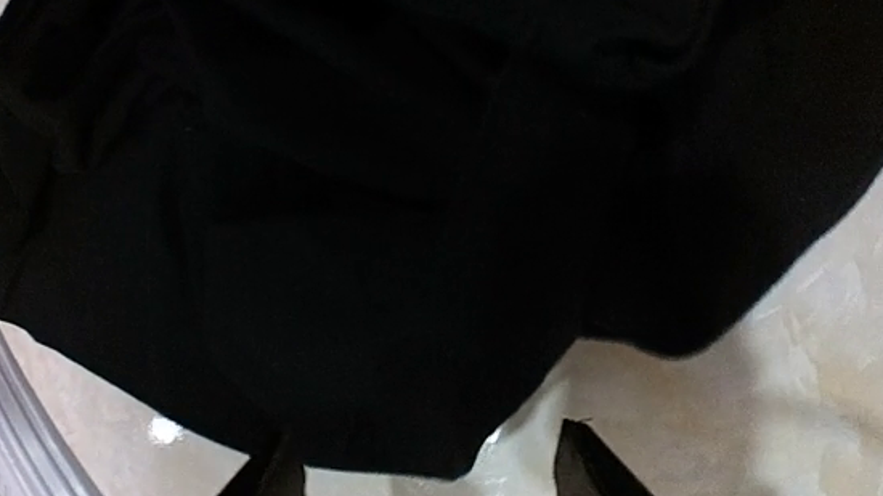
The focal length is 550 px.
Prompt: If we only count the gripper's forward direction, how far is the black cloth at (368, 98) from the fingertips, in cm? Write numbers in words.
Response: Five centimetres

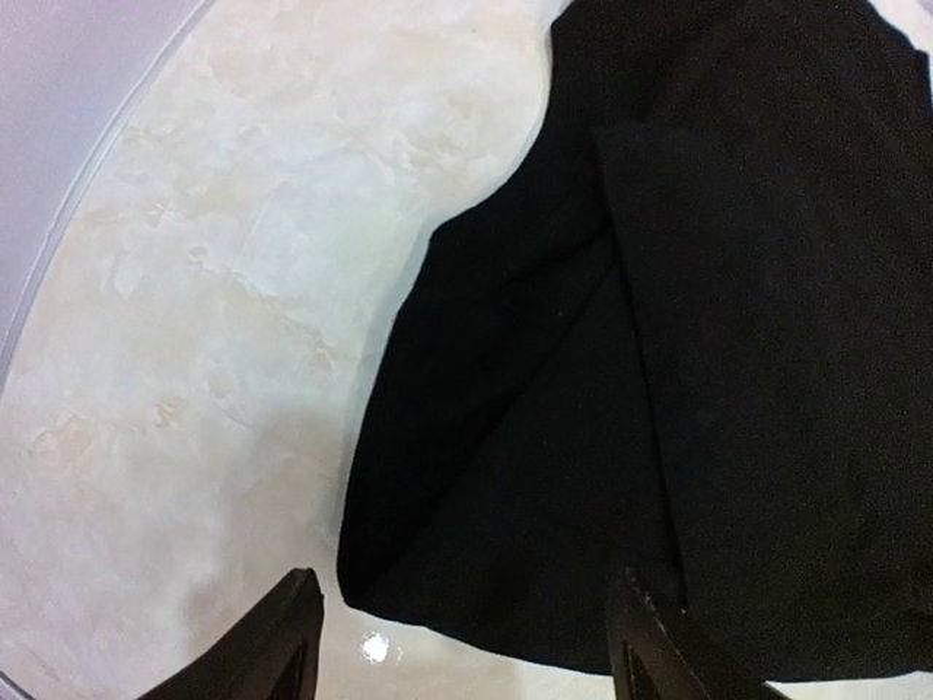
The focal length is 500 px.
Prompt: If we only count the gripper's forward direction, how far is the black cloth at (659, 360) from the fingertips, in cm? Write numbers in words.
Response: Nine centimetres

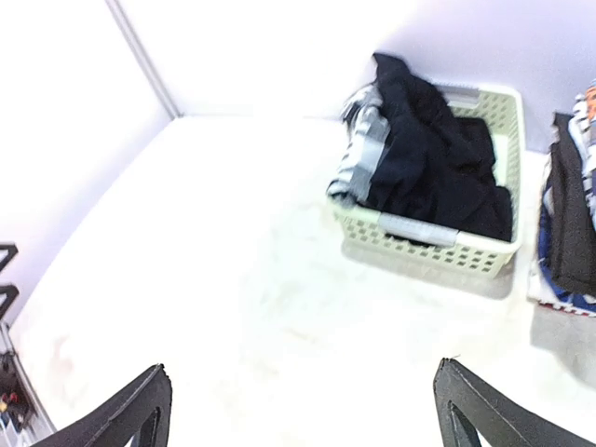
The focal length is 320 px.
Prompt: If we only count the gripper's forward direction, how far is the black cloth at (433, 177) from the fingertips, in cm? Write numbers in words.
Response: Twenty-eight centimetres

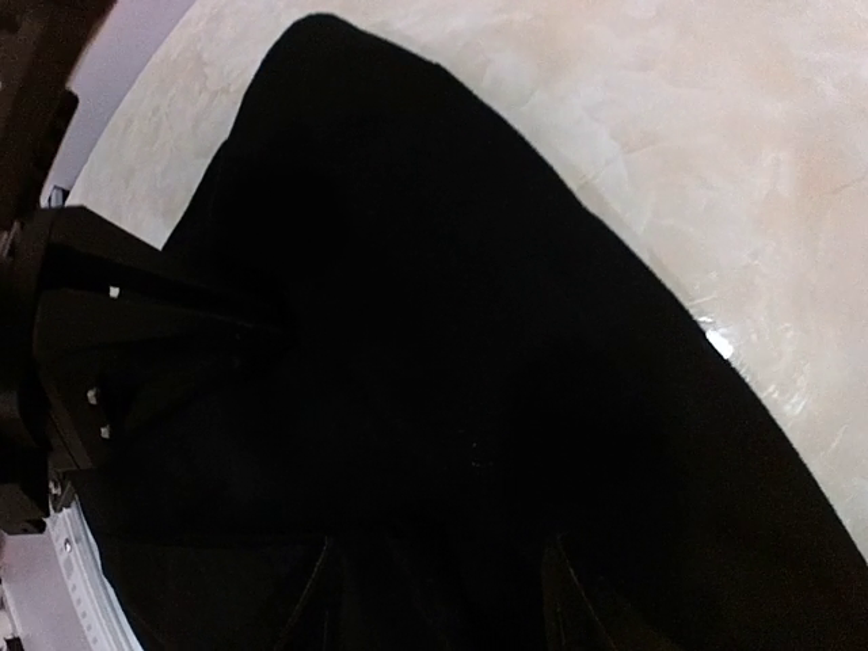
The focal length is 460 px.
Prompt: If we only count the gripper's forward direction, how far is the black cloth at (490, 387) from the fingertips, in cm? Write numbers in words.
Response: Four centimetres

